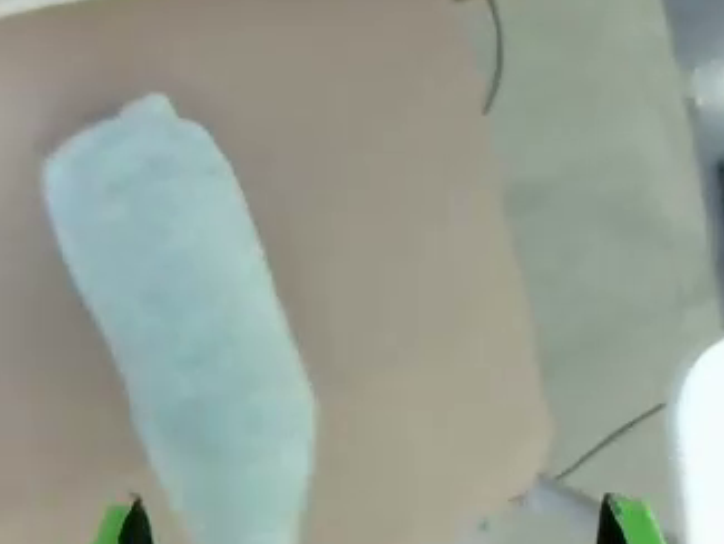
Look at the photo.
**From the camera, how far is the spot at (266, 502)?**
~264 millimetres

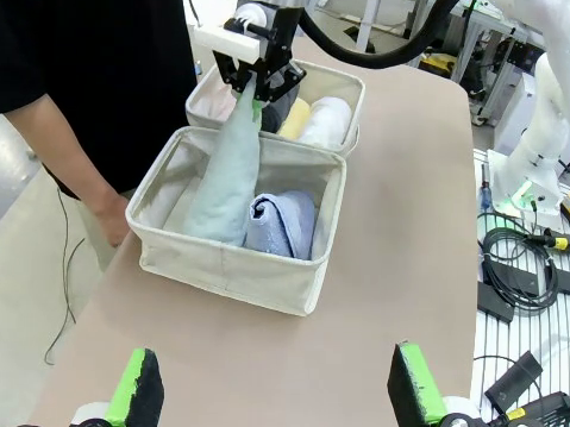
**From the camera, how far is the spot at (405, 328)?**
~636 millimetres

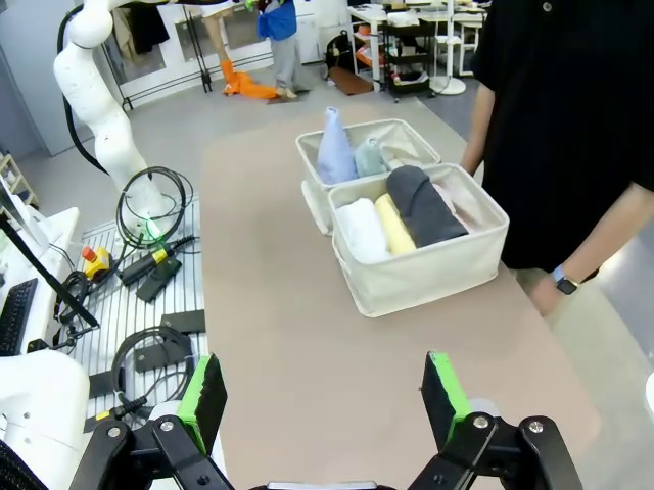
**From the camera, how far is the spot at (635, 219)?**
~482 millimetres

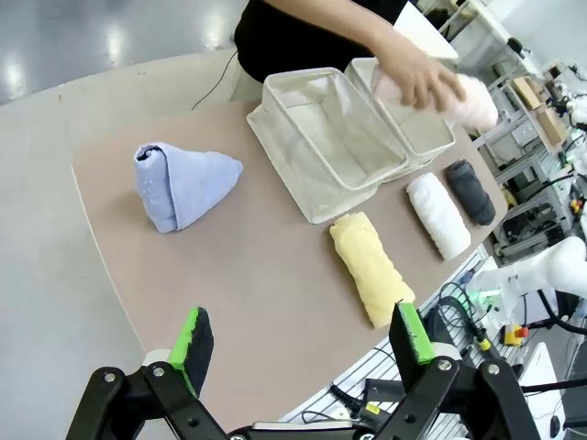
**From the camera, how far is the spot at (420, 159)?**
~710 millimetres

